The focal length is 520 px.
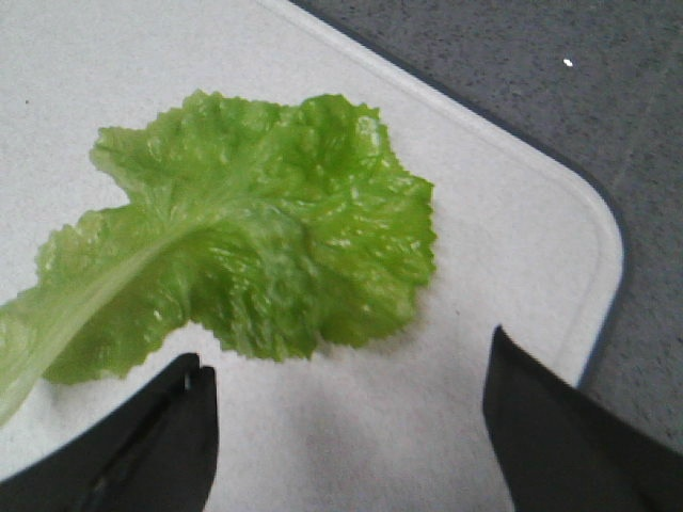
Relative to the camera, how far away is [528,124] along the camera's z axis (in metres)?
0.249

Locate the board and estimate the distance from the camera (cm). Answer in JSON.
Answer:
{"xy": [513, 256], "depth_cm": 21.6}

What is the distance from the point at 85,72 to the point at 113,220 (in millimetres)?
79

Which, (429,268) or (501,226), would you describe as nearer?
(429,268)

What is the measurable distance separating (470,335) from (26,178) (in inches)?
7.06

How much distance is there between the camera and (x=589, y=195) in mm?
231

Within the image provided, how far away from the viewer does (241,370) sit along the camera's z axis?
0.187 metres

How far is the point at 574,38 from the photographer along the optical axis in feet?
0.902

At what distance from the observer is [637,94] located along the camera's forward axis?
26.7cm

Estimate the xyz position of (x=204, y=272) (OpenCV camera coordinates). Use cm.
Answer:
(-4.7, 1.0, 18.5)

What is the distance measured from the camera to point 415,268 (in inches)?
7.34

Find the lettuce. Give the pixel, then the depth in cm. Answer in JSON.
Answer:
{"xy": [244, 262], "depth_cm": 18.3}

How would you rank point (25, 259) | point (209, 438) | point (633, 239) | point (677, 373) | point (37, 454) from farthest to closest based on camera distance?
point (633, 239)
point (677, 373)
point (25, 259)
point (37, 454)
point (209, 438)

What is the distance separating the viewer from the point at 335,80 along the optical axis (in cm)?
23.7

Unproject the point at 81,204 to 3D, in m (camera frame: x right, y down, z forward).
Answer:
(-0.098, -0.015, 0.201)

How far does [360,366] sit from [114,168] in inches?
4.52

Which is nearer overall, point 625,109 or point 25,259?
point 25,259

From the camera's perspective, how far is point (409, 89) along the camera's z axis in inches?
9.43

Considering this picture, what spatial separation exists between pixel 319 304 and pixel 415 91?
11.7 centimetres
